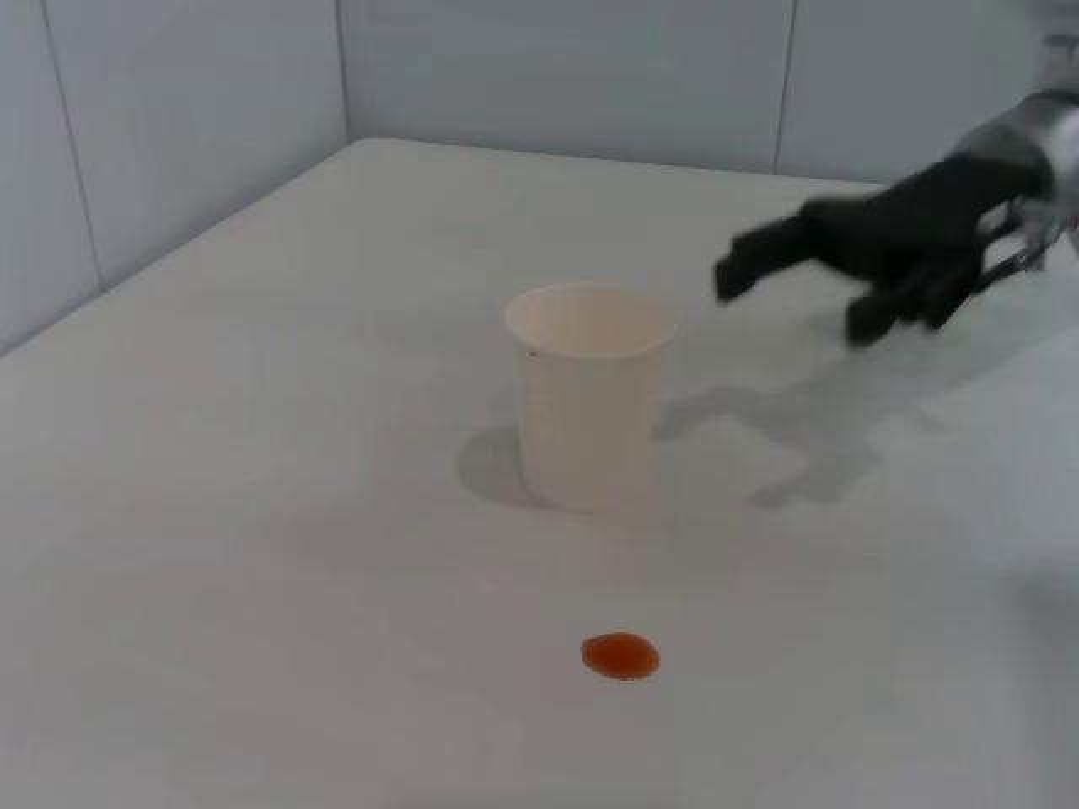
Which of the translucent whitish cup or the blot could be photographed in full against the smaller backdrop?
the blot
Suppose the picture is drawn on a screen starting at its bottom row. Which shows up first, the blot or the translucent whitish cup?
the blot
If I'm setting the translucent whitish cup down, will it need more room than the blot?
yes
